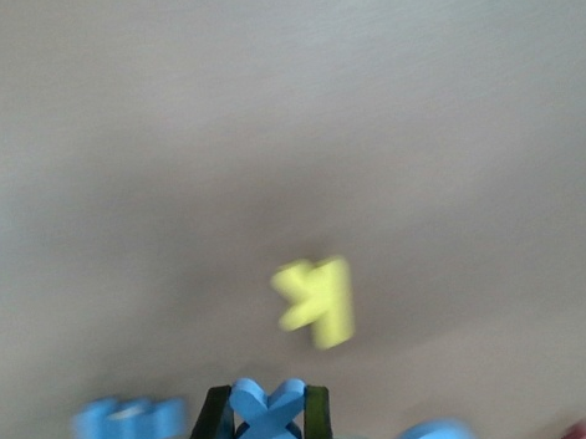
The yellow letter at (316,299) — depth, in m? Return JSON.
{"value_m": 0.181}

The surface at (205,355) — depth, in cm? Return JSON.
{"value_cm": 19.3}

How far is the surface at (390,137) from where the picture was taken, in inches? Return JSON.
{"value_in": 6.9}

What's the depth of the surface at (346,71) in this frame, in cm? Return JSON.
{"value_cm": 17.1}

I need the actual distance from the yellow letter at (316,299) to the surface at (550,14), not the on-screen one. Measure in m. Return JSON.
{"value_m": 0.131}

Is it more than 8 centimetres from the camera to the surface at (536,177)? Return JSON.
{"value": true}

